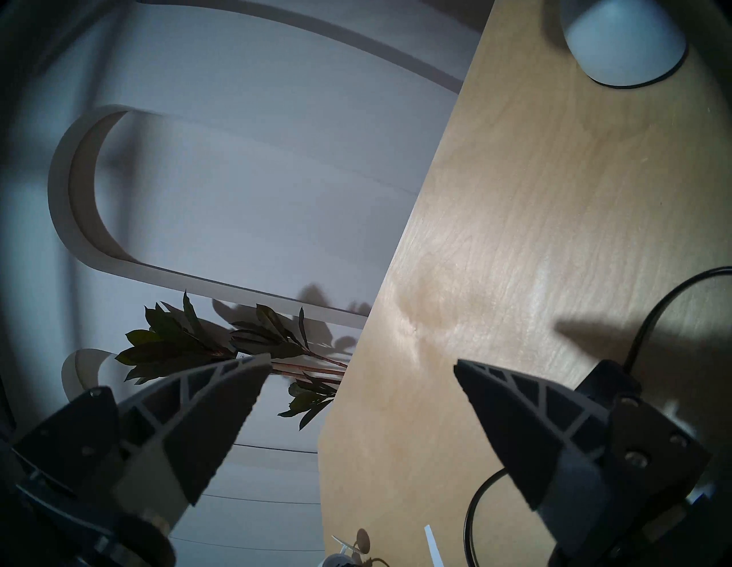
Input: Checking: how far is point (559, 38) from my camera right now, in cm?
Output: approximately 19 centimetres
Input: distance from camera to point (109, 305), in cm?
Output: approximately 125 centimetres
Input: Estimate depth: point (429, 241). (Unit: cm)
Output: approximately 36 centimetres
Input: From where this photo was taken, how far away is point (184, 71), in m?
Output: approximately 0.99 metres
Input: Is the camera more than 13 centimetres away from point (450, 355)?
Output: yes
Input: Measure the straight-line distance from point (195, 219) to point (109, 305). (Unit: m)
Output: approximately 0.64 metres
